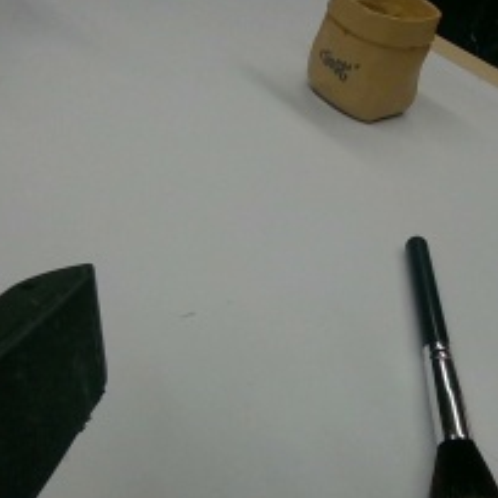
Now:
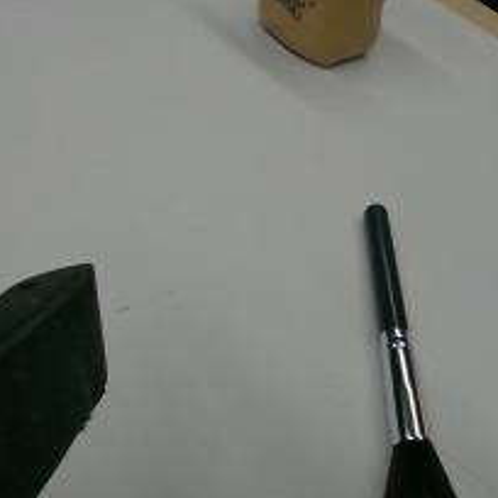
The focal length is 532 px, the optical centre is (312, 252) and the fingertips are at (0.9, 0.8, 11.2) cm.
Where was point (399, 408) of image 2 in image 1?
[442, 412]
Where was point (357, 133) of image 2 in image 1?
[397, 178]
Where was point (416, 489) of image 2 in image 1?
[460, 480]
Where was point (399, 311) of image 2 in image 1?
[440, 327]
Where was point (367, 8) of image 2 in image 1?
[406, 71]
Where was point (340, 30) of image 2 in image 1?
[381, 90]
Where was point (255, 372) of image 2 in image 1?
[307, 375]
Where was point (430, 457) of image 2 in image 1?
[473, 454]
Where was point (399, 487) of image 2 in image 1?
[444, 479]
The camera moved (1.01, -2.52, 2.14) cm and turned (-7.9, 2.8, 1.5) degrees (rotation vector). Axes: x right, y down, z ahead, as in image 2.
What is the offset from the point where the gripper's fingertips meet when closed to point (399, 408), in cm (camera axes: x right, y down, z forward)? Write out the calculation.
Same point in image 1: (442, 412)
Lens distortion: small
Corrected for the turn = (442, 412) rotated by (7.9, -2.8, -1.5) degrees = (414, 331)
Shift in y = 331 - 408 = -77 px
Pixels from centre = 331 - 252 = 79 px
Depth = (focal length * move down - pixels from centre * move ahead) / shift = (532 * (-2.52) - 79 * 2.14) / (-77) = (-1340.64 - 169.06) / (-77) = -1509.7 / (-77) = 19.6 cm
Right of the camera = (x - centre x) * depth / focal length = (399 - 312) * 19.6 / 532 = 3.2 cm
Down from the camera = (y - centre y) * depth / focal length = (408 - 252) * 19.6 / 532 = 5.7 cm
Offset = (right, down, depth) - fingertips = (3.2, 5.7, 19.6) - (0.9, 0.8, 11.2) = (2.3, 4.9, 8.4) cm
Would the fingertips close on that exact spot? no
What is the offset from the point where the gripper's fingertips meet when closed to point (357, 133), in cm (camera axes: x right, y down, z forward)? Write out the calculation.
Same point in image 1: (397, 178)
Lens distortion: small
Corrected for the turn = (397, 178) rotated by (7.9, -2.8, -1.5) degrees = (370, 100)
Shift in y = 100 - 133 = -33 px
Pixels from centre = 100 - 252 = -152 px
Depth = (focal length * move down - pixels from centre * move ahead) / shift = (532 * (-2.52) - (-152) * 2.14) / (-33) = (-1340.64 - (-325.28)) / (-33) = -1015.36 / (-33) = 30.8 cm
Right of the camera = (x - centre x) * depth / focal length = (357 - 312) * 30.8 / 532 = 2.6 cm
Down from the camera = (y - centre y) * depth / focal length = (133 - 252) * 30.8 / 532 = -6.9 cm
Offset = (right, down, depth) - fingertips = (2.6, -6.9, 30.8) - (0.9, 0.8, 11.2) = (1.7, -7.7, 19.6) cm
Would the fingertips close on that exact spot? no
